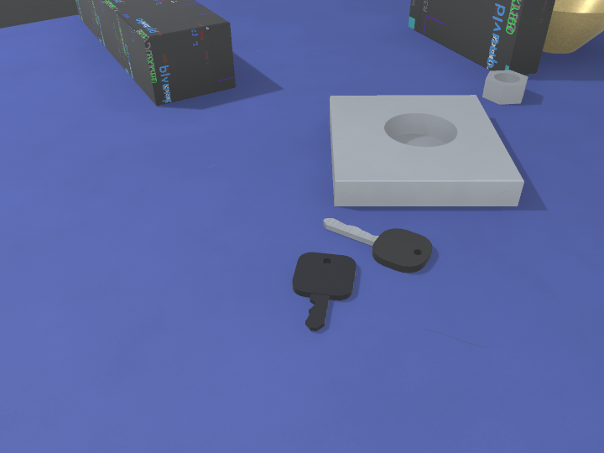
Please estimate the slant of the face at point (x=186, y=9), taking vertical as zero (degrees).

90

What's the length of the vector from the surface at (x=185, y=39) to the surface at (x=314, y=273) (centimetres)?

20.7

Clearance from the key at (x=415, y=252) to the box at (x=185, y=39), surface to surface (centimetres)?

17.1

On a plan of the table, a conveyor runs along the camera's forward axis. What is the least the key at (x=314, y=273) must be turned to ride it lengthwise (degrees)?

10

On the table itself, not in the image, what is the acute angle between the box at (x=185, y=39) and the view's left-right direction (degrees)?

60

